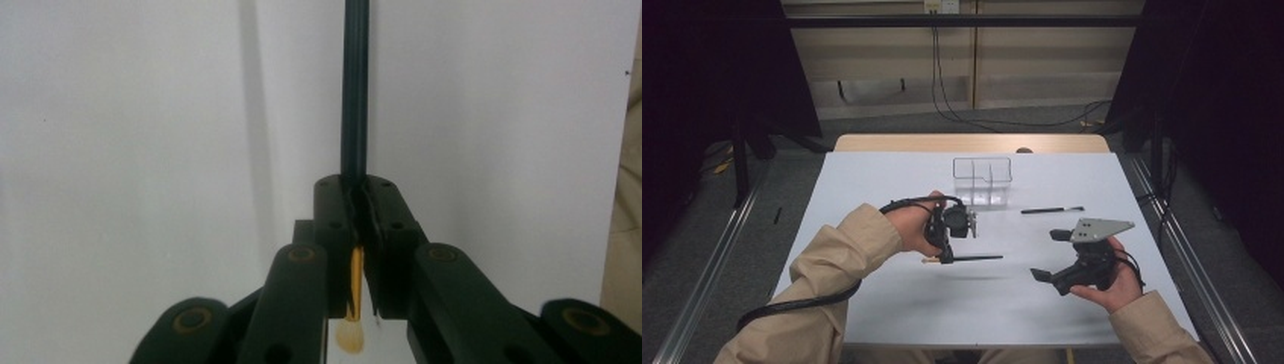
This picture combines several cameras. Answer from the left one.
Operator: Is point (x=198, y=240) at a shallower depth than point (x=388, y=270)? Yes or no?
Robot: No
Operator: Depth to point (x=91, y=281), please. Measure in inches. Round it.
Robot: 6
Operator: Depth to point (x=609, y=29), please. Measure in inches. Round it.
Robot: 6
Operator: Give the 3D distance separating point (x=548, y=195) and point (x=388, y=270). Measure in inches. Round it.
Robot: 5
Operator: What's the range from the camera to point (x=60, y=165)? Measure in inches. Round it.
Robot: 6
Operator: Point (x=548, y=195) is less than 3 inches from camera, true? Yes or no?
Robot: No
